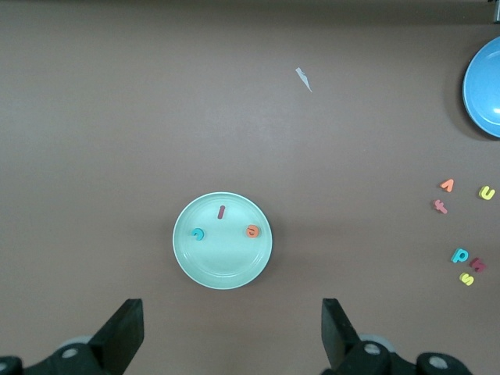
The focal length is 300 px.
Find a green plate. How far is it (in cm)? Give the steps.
Position in the image: (230, 255)
Endpoints: (173, 240), (271, 240)
Apparent size = 271 - 173 = 98 px
Actual size ≈ 19.5 cm
Depth = focal length × actual size / apparent size = 300 × 19.5 / 98 = 59.7 cm
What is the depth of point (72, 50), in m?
0.587
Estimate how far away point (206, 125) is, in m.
0.600
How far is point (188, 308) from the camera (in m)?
0.639
